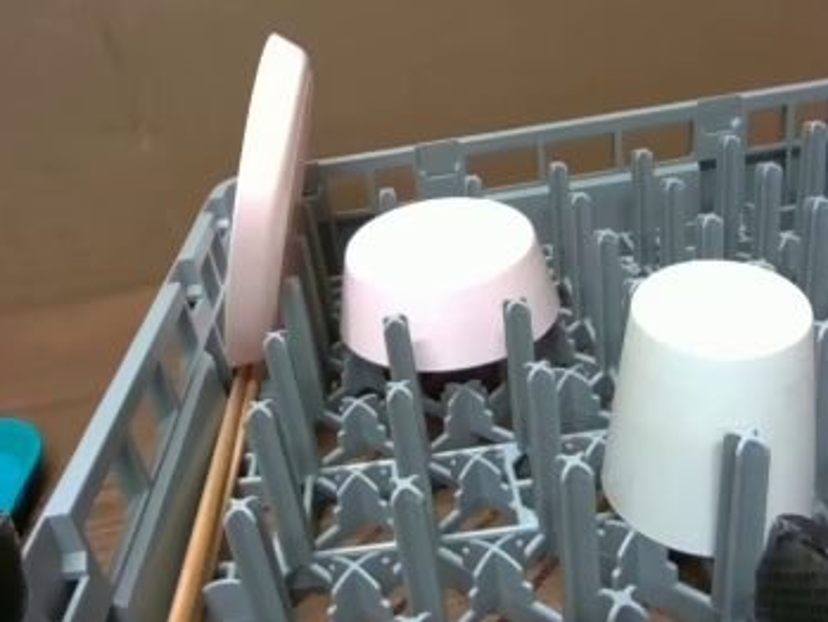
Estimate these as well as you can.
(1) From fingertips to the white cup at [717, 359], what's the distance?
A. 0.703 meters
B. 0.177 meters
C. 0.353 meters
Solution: B
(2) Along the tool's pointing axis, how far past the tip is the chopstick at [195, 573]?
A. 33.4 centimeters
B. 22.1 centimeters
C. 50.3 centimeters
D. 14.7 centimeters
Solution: D
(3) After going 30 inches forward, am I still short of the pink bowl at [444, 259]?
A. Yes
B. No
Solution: B
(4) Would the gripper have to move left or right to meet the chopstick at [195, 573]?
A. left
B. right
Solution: A
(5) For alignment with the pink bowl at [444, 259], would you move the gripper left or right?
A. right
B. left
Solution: A
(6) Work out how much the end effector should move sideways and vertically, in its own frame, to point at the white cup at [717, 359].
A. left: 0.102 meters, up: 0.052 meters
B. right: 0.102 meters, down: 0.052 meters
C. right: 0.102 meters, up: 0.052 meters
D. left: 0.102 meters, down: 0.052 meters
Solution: B
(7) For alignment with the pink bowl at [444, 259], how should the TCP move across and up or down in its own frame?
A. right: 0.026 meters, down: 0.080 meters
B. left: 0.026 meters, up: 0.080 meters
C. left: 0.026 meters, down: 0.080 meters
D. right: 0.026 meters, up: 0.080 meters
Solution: A
